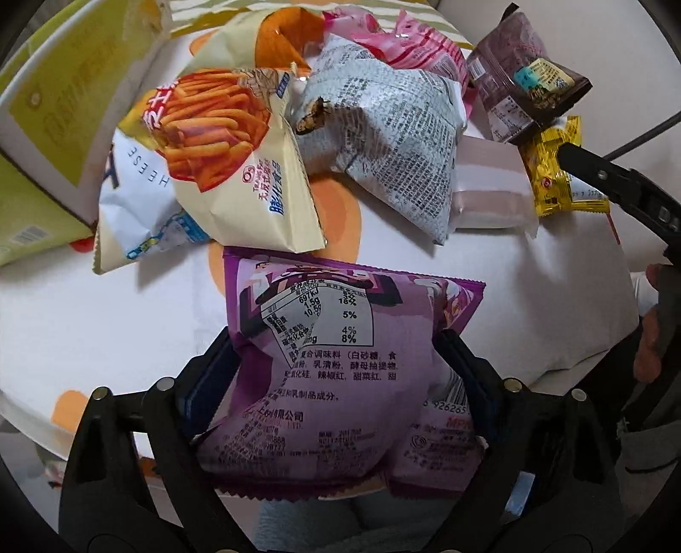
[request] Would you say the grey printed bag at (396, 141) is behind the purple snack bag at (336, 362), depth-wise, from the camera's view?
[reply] yep
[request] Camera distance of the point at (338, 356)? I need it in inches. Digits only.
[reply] 2.8
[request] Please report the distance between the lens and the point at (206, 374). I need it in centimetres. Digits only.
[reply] 7.2
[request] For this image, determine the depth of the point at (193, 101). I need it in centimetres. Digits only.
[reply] 7.8
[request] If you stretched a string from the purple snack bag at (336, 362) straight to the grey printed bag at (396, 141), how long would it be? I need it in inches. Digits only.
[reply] 4.1
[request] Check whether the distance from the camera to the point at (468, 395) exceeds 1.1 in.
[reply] yep
